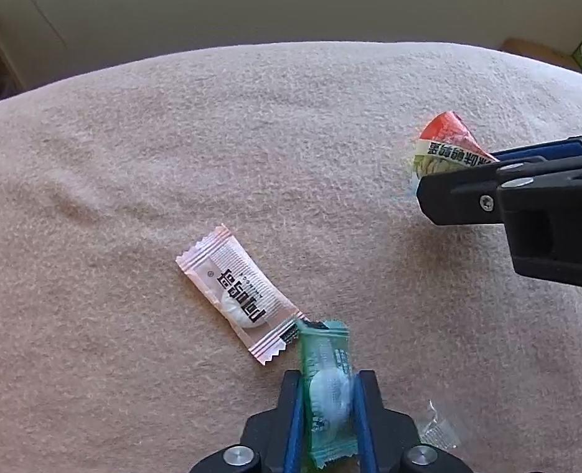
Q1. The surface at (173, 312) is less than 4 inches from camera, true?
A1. Nope.

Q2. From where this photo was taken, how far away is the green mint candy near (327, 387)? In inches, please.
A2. From the viewpoint of this photo, the green mint candy near (327, 387) is 4.0 inches away.

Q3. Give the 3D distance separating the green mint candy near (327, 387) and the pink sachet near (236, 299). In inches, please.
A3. The pink sachet near (236, 299) lies at a distance from the green mint candy near (327, 387) of about 1.7 inches.

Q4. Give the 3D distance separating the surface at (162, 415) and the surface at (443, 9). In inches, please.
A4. Taking depth into account, the surface at (162, 415) and the surface at (443, 9) are 29.4 inches apart.

